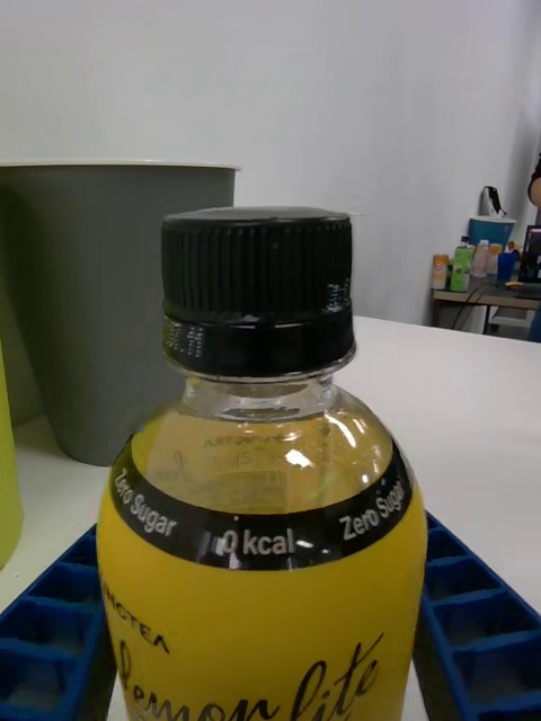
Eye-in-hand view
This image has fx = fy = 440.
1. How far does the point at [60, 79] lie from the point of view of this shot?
about 39.7 centimetres
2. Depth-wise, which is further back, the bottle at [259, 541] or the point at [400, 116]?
the point at [400, 116]
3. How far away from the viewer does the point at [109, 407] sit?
about 33.7 centimetres
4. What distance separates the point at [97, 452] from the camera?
about 35.5 centimetres
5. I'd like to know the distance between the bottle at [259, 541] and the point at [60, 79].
about 47.0 centimetres
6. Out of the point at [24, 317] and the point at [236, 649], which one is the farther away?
the point at [24, 317]
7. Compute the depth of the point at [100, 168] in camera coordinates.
about 25.7 centimetres
